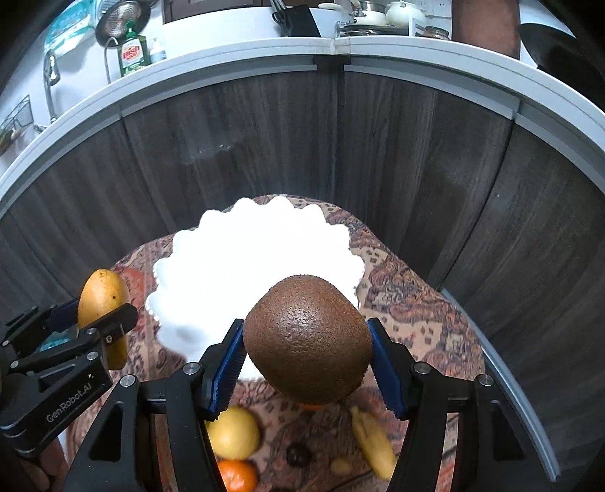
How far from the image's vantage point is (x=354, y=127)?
0.425m

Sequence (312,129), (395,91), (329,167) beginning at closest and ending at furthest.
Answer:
(395,91)
(312,129)
(329,167)

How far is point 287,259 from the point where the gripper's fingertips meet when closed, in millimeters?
235

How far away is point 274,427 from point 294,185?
0.516 metres

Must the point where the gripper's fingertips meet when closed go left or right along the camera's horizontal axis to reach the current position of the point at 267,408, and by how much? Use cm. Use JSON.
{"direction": "left", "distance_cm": 4.5}

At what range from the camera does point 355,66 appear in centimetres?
32.3

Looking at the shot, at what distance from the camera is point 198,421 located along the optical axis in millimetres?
47

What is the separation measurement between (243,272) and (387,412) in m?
0.282

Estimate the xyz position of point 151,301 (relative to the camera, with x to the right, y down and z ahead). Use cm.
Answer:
(-20.0, 5.4, 25.1)

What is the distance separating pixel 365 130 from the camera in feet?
1.309

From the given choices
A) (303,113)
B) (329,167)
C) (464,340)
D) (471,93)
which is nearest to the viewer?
(471,93)

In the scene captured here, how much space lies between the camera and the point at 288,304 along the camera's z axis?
91mm

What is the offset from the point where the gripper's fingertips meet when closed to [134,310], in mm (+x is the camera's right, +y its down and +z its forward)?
(-125, -1, 2)

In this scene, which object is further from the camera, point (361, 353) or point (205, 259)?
point (205, 259)

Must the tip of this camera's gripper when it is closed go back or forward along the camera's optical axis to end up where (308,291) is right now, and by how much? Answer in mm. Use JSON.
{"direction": "back", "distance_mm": 34}

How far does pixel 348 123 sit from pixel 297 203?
0.698ft

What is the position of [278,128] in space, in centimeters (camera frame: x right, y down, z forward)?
(-5.9, -28.1, 43.9)

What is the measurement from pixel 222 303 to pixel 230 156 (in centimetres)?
30.6

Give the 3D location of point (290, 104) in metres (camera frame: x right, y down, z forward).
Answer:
(-0.032, -0.326, 0.410)

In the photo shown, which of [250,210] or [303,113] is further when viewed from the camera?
[303,113]

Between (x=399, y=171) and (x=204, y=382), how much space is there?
413 millimetres

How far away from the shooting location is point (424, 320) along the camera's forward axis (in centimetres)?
28.8

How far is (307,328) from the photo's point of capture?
85 millimetres

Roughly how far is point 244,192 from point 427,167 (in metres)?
0.390

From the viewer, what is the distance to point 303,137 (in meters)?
0.480

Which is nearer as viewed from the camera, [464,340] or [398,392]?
[398,392]

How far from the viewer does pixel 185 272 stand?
0.321 meters
